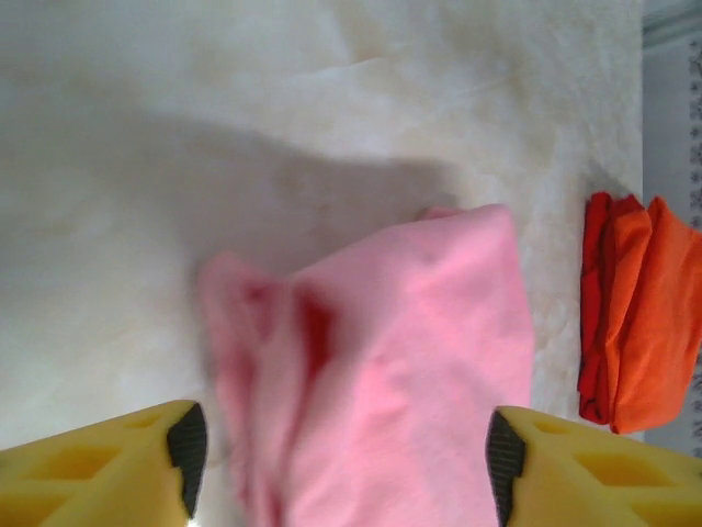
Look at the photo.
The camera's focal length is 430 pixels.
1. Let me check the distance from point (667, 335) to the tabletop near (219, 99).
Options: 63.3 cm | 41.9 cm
41.9 cm
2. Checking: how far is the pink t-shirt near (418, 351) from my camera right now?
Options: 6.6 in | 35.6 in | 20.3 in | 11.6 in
6.6 in
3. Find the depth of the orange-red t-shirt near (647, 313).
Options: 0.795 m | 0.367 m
0.367 m
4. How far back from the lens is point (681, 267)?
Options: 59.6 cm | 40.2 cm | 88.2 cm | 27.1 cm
40.2 cm
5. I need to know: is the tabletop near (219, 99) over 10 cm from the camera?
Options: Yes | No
Yes
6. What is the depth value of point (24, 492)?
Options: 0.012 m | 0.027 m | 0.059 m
0.059 m
